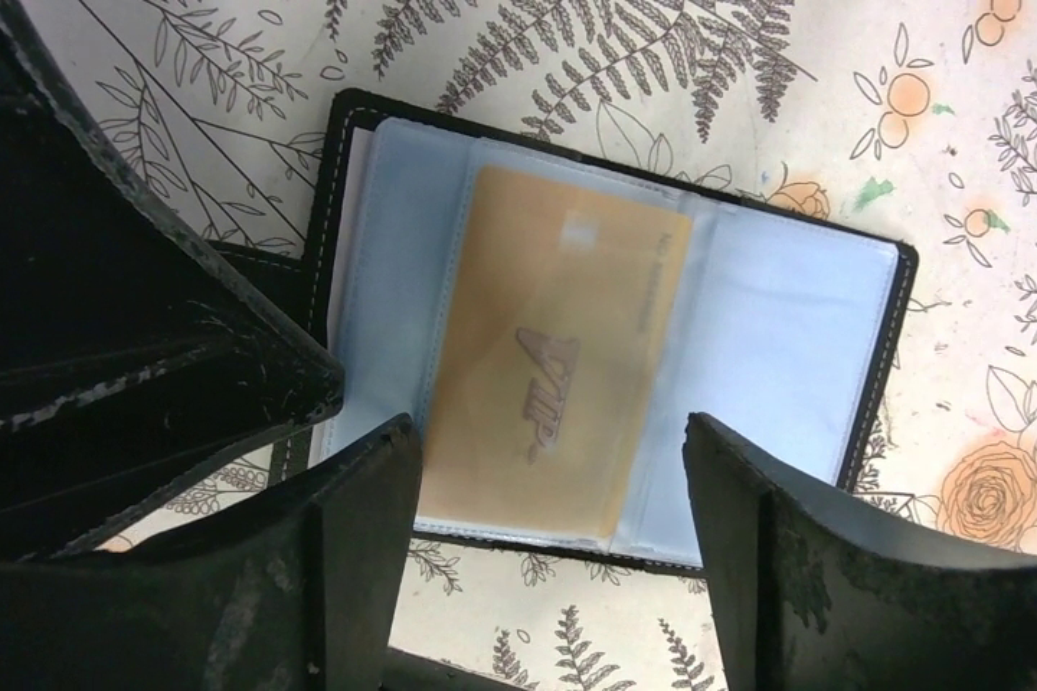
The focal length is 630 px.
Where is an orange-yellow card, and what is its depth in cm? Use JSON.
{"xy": [573, 252], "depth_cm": 14.9}
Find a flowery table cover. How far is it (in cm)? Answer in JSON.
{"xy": [938, 123], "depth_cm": 17.0}
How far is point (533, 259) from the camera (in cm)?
14.7
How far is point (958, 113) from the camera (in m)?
0.171
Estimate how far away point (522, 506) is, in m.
0.158
